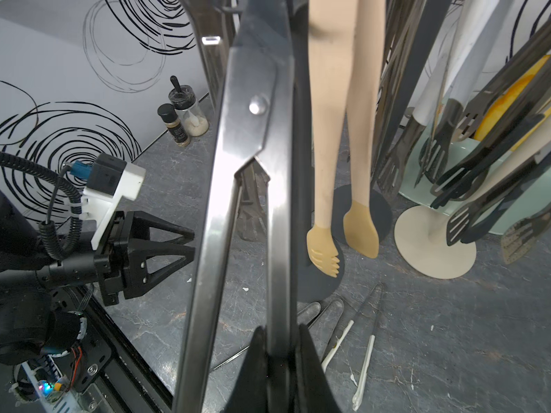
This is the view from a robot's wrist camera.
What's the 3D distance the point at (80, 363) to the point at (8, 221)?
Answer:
I get 0.331 m.
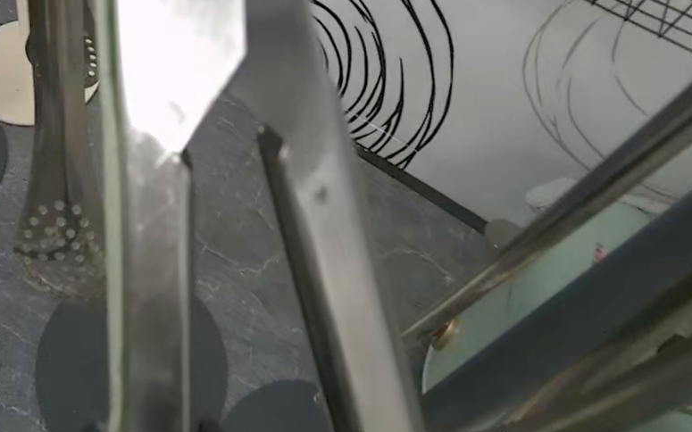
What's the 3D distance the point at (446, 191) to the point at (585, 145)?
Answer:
I get 0.128 m.
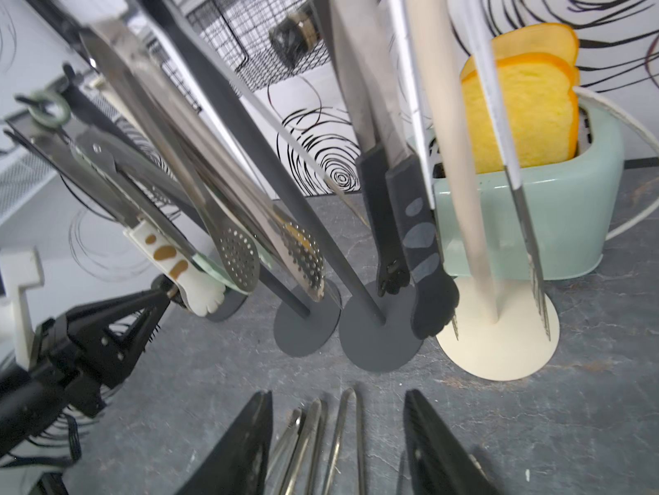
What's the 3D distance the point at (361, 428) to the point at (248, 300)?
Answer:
I get 0.356 m.
